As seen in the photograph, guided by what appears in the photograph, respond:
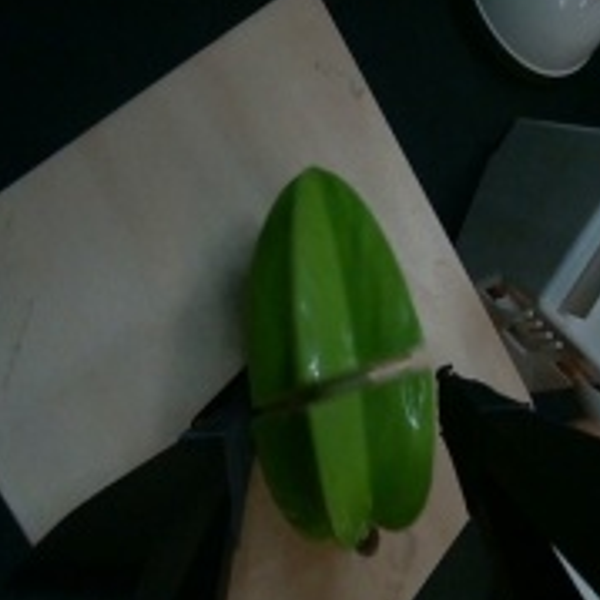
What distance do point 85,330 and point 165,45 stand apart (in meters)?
0.17

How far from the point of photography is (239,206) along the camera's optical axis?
0.622ft

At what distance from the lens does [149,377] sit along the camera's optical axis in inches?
6.71

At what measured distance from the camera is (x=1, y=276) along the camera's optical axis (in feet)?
0.53

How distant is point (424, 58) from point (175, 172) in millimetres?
219

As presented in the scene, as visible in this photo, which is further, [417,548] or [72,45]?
[72,45]

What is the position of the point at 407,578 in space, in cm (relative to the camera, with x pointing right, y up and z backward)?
(3.8, -7.5, -18.3)

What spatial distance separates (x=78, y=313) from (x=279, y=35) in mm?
107

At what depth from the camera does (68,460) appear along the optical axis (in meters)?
0.16

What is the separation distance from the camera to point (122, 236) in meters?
0.17

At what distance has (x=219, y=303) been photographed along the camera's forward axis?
0.18 meters

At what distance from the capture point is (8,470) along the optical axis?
15.4cm

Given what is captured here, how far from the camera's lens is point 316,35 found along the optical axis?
21.1 cm

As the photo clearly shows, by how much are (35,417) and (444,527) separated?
0.462 ft

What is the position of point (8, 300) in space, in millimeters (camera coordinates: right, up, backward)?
(-87, 0, -161)

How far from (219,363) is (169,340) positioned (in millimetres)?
17

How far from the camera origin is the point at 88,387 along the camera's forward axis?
6.48 inches

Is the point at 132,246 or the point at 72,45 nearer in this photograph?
the point at 132,246

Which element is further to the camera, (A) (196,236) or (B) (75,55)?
(B) (75,55)

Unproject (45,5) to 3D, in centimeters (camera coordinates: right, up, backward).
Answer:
(-12.9, 11.2, -27.8)

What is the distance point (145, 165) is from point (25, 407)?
0.07m
